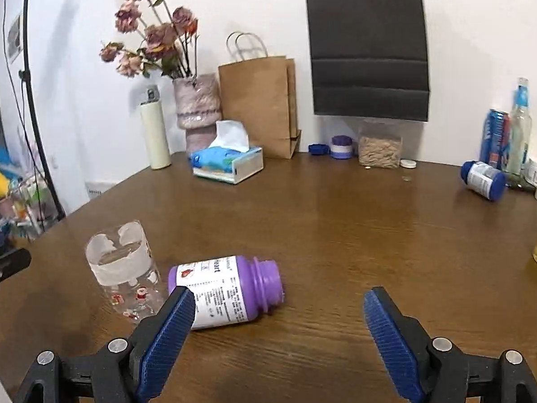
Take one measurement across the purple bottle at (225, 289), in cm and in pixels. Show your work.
True size ≈ 6.3 cm
Edges: (220, 257), (232, 325)
Apparent size = sqrt((232 - 220)^2 + (325 - 257)^2) = 69 px
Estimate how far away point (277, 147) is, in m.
0.696
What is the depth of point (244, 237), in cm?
39.8
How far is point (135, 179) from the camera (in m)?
0.668
